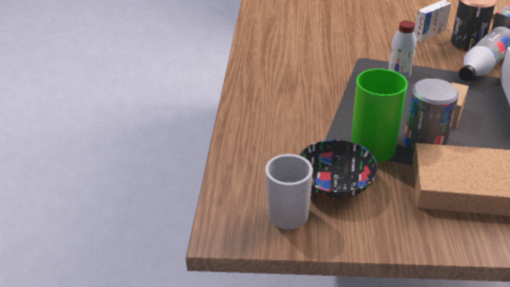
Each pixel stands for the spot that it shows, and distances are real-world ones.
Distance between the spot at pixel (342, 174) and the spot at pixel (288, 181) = 11.2 cm
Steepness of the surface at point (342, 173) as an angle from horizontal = 0°
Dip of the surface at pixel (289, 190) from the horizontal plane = 89°
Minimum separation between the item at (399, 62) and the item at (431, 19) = 12.7 cm
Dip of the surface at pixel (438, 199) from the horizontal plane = 90°
